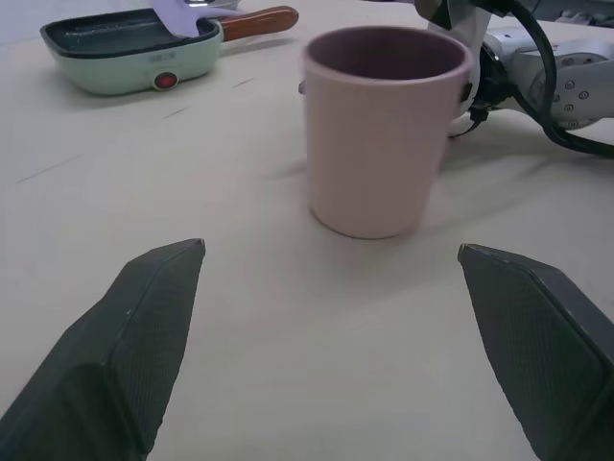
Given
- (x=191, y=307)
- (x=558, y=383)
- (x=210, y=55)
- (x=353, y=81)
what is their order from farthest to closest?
1. (x=210, y=55)
2. (x=353, y=81)
3. (x=191, y=307)
4. (x=558, y=383)

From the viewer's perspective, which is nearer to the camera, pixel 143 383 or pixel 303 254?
pixel 143 383

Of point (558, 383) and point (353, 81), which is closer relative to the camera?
point (558, 383)

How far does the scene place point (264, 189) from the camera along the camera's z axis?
265 millimetres

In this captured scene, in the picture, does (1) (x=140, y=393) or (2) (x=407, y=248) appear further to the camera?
(2) (x=407, y=248)

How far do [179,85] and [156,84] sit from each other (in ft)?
0.105

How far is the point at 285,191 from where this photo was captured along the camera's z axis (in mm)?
263

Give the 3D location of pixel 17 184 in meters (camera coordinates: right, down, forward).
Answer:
(-0.213, -0.035, 0.273)

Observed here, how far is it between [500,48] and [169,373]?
0.308 metres

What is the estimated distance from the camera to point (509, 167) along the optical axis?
0.288 metres

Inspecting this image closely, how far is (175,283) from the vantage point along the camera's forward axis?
0.263 ft

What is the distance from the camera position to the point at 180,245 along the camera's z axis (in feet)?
0.300

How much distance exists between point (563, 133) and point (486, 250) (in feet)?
0.847

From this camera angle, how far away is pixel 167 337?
7.5cm

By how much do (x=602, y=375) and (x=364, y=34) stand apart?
0.204 meters

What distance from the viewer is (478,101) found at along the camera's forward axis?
0.284 m

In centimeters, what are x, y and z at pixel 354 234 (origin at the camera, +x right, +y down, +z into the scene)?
(2.8, 0.2, 22.6)

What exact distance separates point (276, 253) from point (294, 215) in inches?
1.33

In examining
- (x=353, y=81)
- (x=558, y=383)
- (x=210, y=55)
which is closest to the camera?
(x=558, y=383)

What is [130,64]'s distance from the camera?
0.353 m

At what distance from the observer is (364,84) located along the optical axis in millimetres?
166

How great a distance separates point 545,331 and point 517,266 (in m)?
0.016

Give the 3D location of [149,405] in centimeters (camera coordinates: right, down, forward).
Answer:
(-2.8, 3.1, 6.7)
